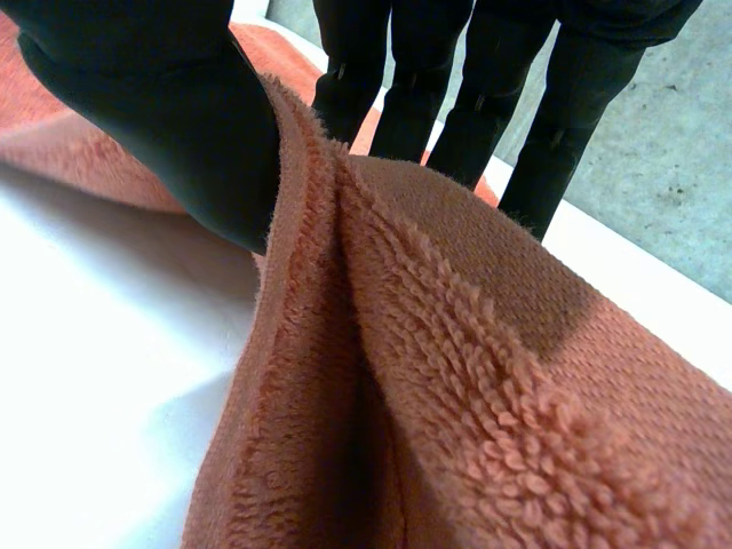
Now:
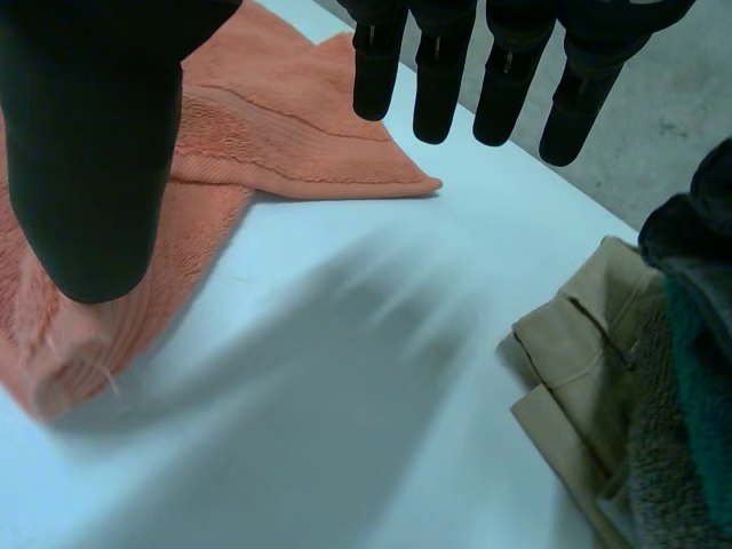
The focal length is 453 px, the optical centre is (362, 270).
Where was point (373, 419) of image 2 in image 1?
out of view
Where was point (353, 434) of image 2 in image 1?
out of view
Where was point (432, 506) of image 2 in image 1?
out of view
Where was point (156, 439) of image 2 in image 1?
out of view
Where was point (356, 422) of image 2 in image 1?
out of view
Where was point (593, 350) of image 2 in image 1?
out of view
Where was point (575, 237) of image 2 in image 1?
out of view
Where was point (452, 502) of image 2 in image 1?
out of view
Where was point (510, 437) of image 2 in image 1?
out of view
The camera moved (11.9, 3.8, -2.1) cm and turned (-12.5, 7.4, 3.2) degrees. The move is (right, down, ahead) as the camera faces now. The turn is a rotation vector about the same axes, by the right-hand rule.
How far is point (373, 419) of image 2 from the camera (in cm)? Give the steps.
Match in image 1: out of view, so can't triangulate
Depth by eye ≈ 19.7 cm
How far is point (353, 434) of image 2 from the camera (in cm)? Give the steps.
Match in image 1: out of view, so can't triangulate
Depth by eye ≈ 18.8 cm
